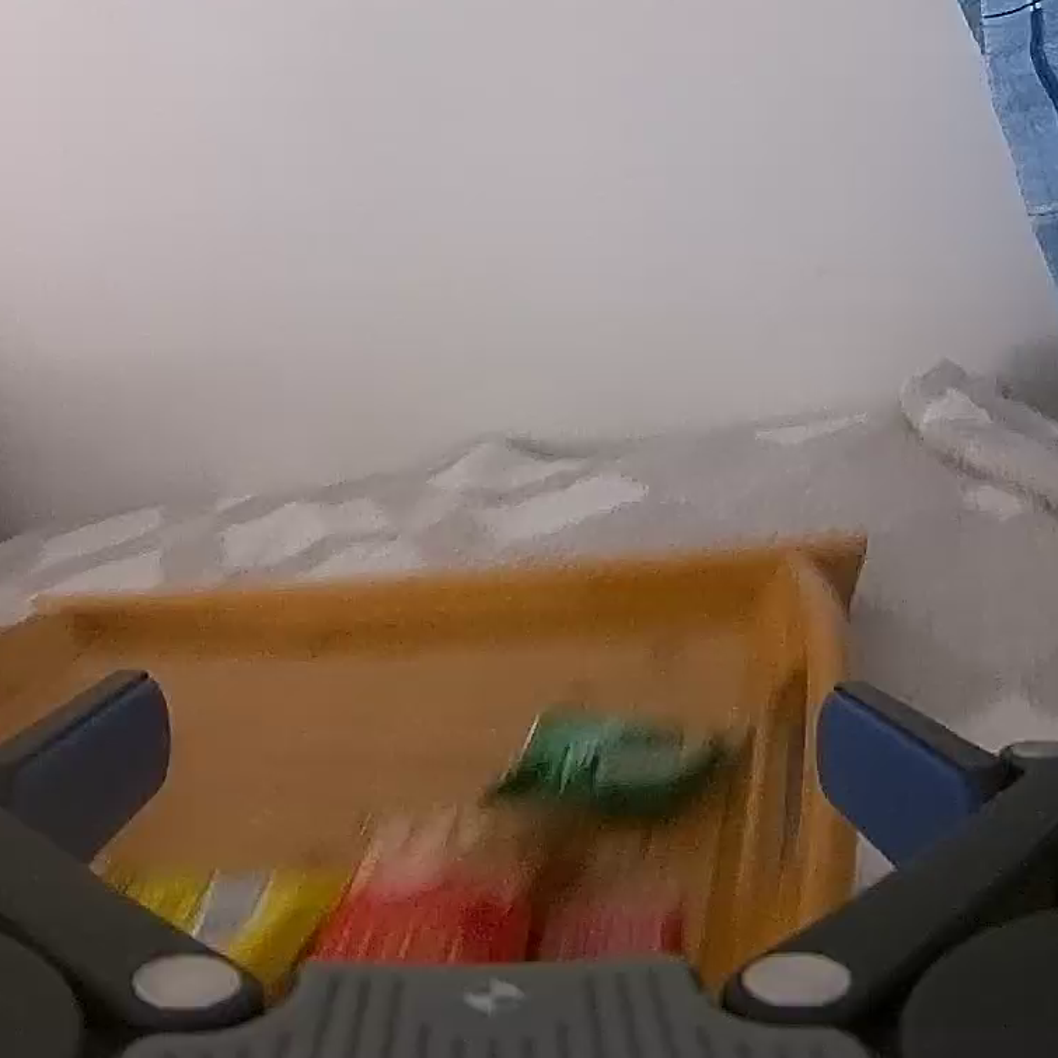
Question: Give me the longest visible dimension of the green packet. [cm]
Answer: I'd say 5.1 centimetres.

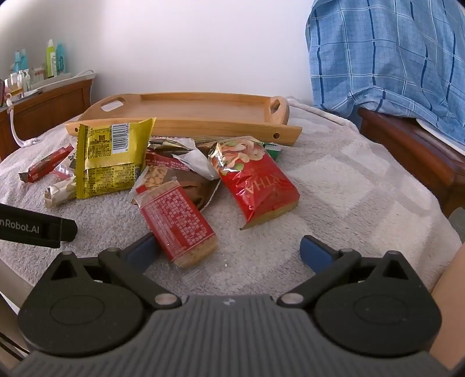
Question: Give me the longest visible dimension of the red biscuit packet at [264, 192]. [cm]
Answer: I'd say 7.0 centimetres.

